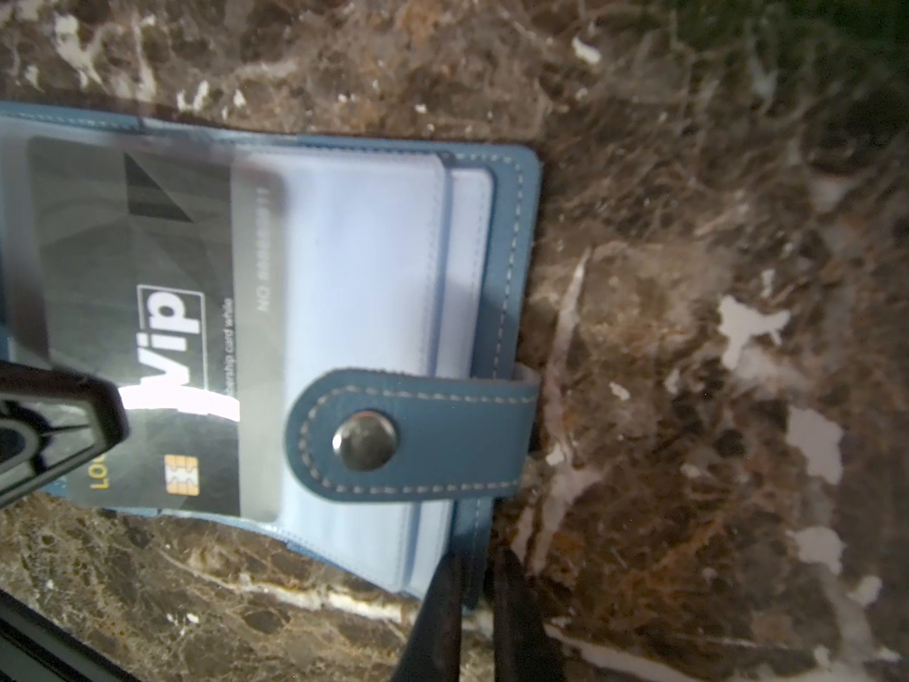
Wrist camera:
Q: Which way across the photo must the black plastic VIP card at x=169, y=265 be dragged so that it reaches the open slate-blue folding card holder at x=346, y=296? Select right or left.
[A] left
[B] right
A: B
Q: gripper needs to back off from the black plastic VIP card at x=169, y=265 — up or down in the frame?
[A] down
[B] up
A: A
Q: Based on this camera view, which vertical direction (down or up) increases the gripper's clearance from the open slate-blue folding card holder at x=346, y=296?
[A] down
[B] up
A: A
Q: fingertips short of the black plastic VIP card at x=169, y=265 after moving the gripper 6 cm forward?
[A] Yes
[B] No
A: B
